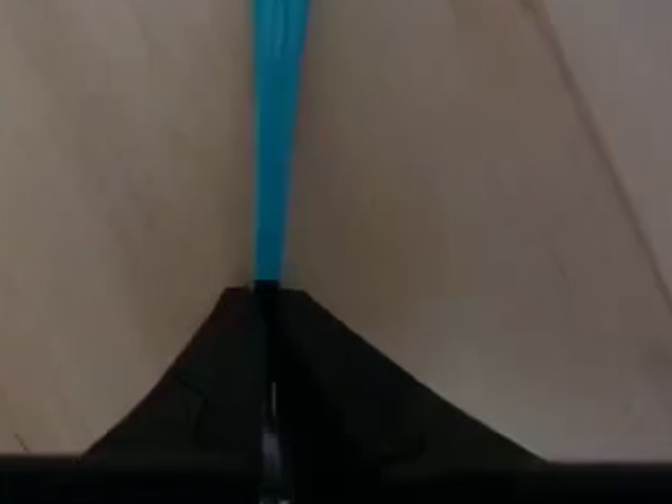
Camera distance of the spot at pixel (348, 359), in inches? Estimated at 3.2 in.
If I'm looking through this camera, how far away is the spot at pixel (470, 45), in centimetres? 9.5 cm, roughly.
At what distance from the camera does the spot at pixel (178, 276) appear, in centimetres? Around 9.7 cm.
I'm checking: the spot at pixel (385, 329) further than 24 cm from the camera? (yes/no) No
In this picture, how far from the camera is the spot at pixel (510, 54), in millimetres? About 96 mm from the camera.
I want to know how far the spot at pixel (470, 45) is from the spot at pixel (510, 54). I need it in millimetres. 5 mm or so.
